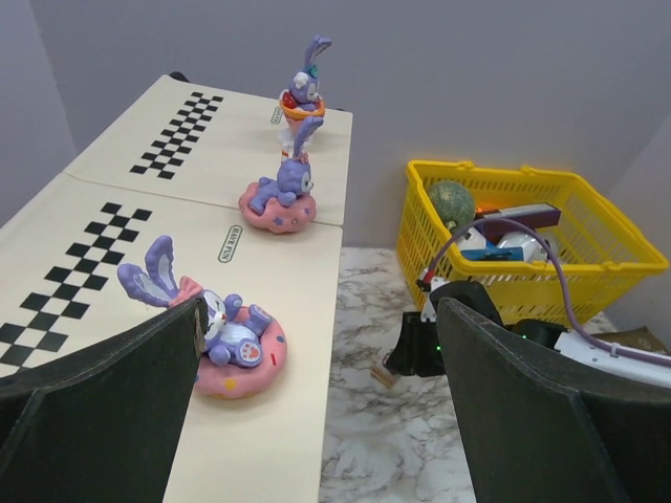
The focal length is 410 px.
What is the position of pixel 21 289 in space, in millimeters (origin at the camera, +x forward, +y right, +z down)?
(265, -207, 22)

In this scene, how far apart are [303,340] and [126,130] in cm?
30.3

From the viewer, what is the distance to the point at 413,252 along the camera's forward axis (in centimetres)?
88.0

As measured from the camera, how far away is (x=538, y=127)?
0.868 meters

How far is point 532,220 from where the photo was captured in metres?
0.915

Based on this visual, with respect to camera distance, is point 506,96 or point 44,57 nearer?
point 44,57

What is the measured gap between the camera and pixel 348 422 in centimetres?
68.0

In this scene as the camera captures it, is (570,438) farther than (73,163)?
No

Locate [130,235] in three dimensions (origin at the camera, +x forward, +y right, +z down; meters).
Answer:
(0.317, -0.161, -0.017)

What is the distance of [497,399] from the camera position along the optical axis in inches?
3.68

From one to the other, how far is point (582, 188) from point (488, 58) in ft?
1.332

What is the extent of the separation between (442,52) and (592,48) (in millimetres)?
297

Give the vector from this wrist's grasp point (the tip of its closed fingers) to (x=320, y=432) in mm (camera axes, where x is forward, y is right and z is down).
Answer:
(82, -4, 80)

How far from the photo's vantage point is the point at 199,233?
1.089 ft

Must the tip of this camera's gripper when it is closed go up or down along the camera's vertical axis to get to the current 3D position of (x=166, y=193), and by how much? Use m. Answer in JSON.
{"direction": "up", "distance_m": 0.074}

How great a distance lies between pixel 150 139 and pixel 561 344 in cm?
50.4

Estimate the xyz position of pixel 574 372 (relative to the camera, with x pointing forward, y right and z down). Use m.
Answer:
(0.079, 0.046, 0.023)

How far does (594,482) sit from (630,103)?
1.051 m

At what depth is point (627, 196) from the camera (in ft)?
3.253

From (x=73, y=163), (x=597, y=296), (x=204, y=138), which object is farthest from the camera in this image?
(x=597, y=296)

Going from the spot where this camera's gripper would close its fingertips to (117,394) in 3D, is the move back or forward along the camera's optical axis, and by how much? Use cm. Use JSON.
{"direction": "back", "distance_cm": 5.8}

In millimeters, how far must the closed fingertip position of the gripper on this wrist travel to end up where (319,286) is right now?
161

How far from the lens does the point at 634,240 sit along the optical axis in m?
0.814

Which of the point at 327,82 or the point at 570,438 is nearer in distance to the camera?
the point at 570,438

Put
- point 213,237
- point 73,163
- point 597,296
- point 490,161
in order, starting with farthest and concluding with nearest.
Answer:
point 490,161 → point 597,296 → point 73,163 → point 213,237

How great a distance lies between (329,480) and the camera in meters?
0.610

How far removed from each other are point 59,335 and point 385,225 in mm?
803
